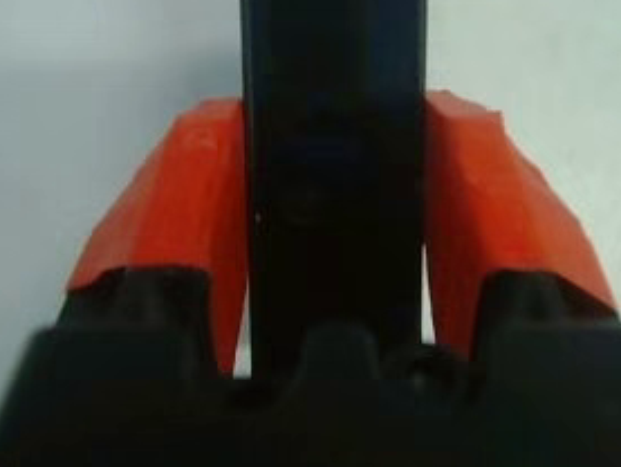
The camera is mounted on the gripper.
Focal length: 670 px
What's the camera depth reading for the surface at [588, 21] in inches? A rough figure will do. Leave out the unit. 6
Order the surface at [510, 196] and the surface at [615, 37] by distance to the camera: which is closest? surface at [510, 196]
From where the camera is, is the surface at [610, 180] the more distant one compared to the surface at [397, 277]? Yes.
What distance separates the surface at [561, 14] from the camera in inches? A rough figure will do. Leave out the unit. 6
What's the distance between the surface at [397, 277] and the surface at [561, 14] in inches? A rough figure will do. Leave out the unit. 3
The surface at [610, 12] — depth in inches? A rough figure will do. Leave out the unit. 6
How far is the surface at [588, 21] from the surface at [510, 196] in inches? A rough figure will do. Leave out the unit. 3
